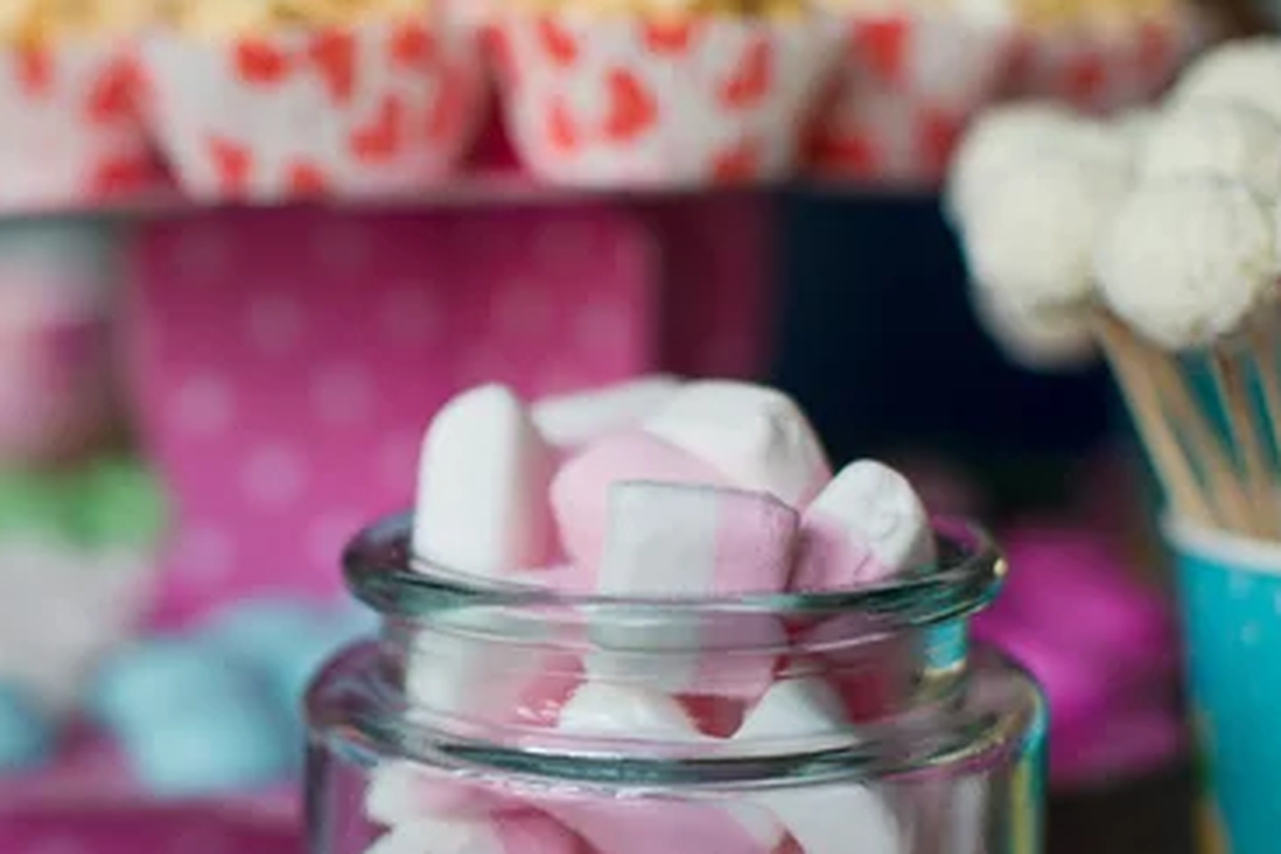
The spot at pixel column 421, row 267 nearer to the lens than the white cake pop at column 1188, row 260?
no
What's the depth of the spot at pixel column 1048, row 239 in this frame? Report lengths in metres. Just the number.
0.534
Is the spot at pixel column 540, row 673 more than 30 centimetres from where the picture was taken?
yes
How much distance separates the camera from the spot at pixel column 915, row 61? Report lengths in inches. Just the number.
24.1
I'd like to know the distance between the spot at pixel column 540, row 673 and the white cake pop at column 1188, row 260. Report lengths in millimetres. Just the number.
112
